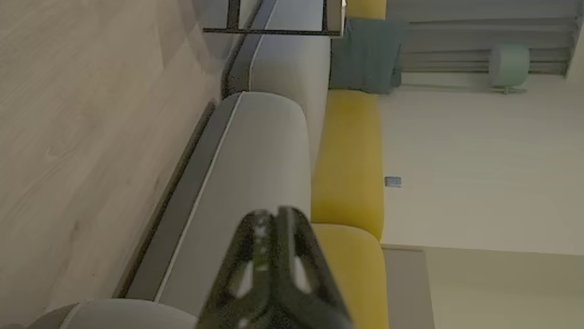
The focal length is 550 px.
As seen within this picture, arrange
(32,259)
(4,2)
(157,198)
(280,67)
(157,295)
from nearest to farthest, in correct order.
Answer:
1. (4,2)
2. (32,259)
3. (157,295)
4. (157,198)
5. (280,67)

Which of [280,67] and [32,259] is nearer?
[32,259]

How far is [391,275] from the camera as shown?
2537 mm

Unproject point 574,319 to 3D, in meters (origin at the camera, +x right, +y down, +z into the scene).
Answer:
(1.393, 0.765, 2.676)

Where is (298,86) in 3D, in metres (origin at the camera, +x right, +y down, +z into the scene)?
(0.020, -0.305, 2.077)

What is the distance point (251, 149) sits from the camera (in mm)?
1615

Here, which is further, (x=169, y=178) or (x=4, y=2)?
(x=169, y=178)

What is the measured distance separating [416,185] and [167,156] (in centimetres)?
193.8

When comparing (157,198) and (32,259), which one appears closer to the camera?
(32,259)

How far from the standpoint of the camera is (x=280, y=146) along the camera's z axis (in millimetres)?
1641

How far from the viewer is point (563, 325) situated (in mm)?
2654

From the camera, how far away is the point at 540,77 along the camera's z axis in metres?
4.30

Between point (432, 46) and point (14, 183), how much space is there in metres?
3.90

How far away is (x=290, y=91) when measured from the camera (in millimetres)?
2071

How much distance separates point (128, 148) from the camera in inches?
47.82

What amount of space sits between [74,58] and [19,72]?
0.575 ft

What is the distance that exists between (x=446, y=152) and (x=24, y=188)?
2928mm

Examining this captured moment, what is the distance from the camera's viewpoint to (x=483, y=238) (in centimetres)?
272.4

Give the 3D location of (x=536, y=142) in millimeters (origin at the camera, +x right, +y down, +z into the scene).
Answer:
(1579, -145, 3501)

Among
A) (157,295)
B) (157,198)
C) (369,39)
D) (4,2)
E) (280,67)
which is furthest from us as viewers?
(369,39)

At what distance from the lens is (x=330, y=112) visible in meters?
3.06

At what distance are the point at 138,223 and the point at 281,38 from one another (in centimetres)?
122.9

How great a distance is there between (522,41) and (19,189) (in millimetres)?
4109
